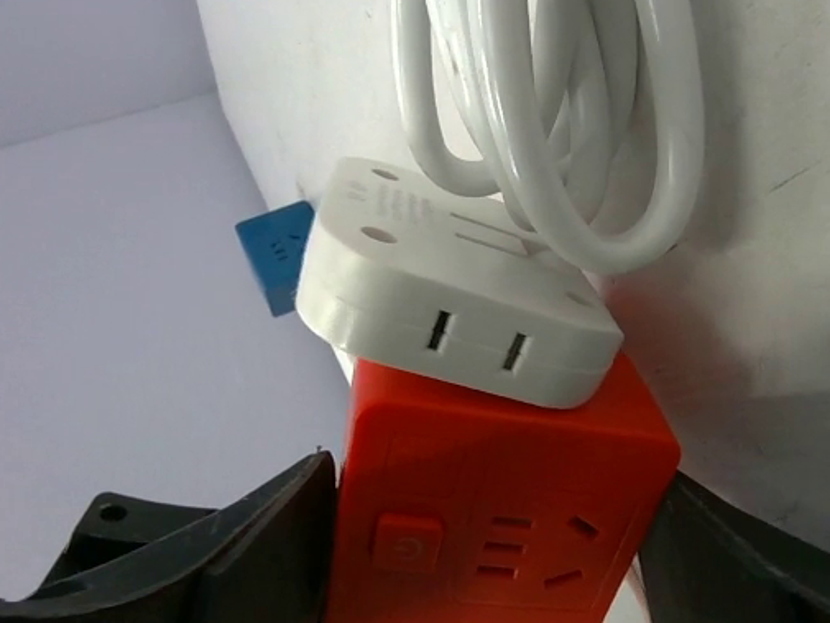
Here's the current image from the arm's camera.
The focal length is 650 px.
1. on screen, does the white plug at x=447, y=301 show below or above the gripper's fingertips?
above
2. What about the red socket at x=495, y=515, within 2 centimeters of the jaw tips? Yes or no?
no
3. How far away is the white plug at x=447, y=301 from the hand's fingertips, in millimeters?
61 millimeters
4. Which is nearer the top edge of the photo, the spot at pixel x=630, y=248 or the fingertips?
the spot at pixel x=630, y=248
